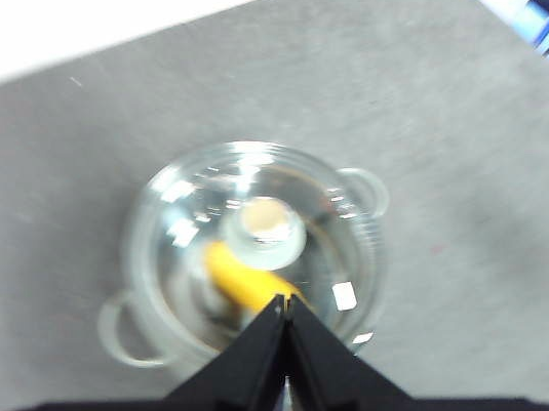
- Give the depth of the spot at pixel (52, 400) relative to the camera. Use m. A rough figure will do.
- approx. 0.47 metres
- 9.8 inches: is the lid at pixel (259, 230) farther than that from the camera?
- yes
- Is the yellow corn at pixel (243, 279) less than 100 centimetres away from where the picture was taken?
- yes
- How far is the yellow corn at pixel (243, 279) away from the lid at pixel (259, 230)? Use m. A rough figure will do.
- approx. 0.11 metres
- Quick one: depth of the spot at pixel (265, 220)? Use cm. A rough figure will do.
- approx. 39 centimetres
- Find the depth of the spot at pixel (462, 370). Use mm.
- approx. 539 millimetres
